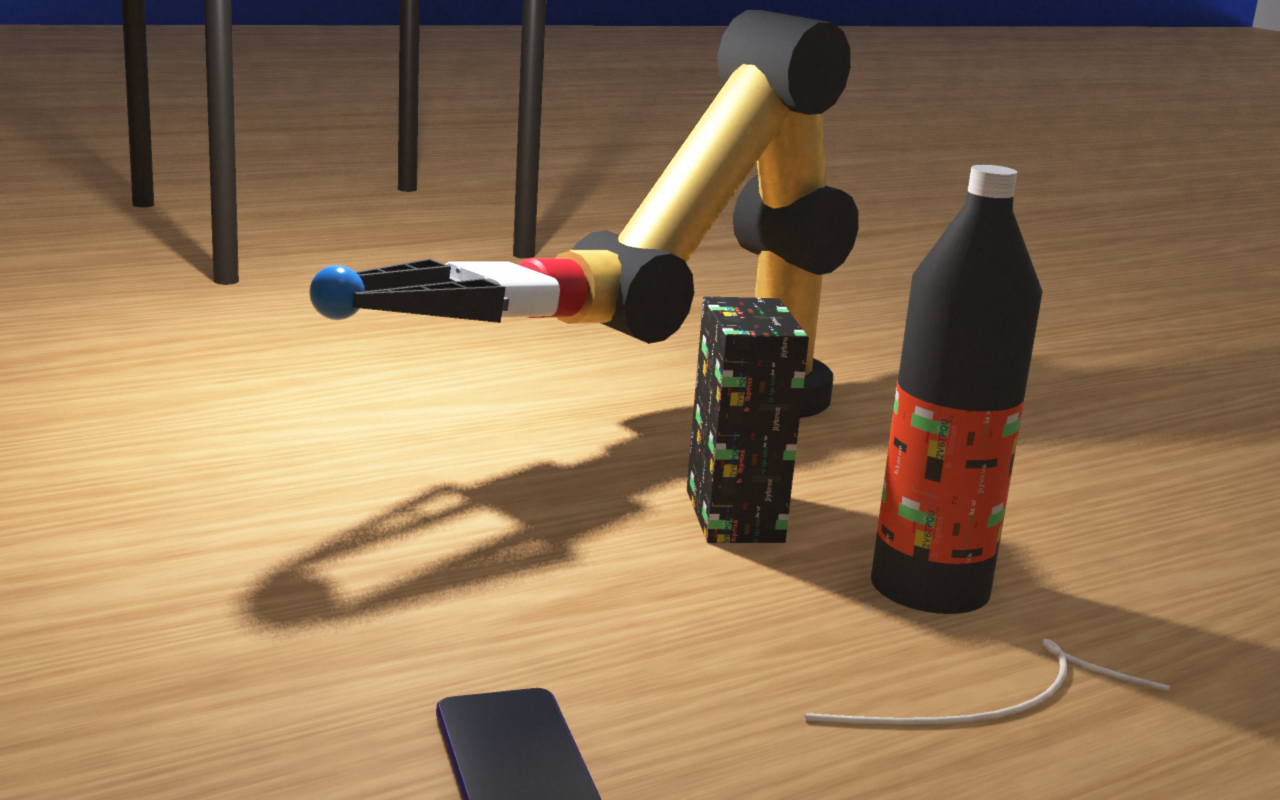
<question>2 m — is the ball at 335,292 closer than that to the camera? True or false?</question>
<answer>true</answer>
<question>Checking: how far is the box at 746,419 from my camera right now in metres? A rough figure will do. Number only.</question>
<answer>1.10</answer>
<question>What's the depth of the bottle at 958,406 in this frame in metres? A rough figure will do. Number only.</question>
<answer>1.00</answer>
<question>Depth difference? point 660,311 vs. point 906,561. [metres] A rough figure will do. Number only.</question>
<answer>0.22</answer>
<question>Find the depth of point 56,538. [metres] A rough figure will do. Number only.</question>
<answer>1.07</answer>
